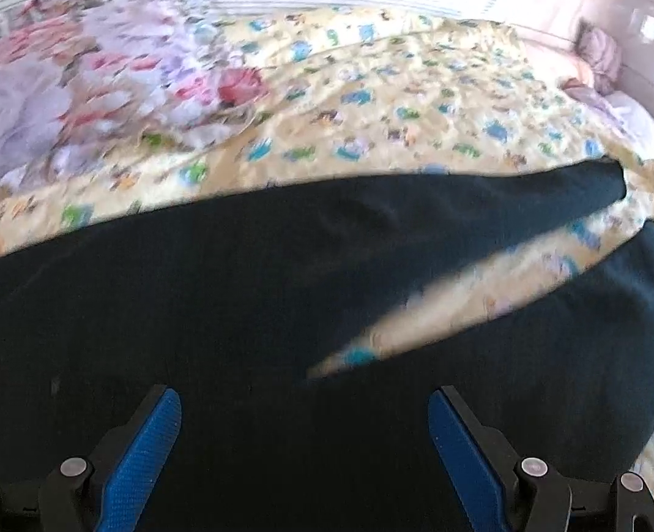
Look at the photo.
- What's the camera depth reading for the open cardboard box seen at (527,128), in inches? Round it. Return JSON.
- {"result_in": null}
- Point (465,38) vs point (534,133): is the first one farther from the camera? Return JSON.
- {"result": true}
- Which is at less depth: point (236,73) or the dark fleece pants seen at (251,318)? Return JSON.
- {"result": "dark fleece pants seen at (251,318)"}
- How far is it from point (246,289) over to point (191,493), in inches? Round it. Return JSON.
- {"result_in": 4}
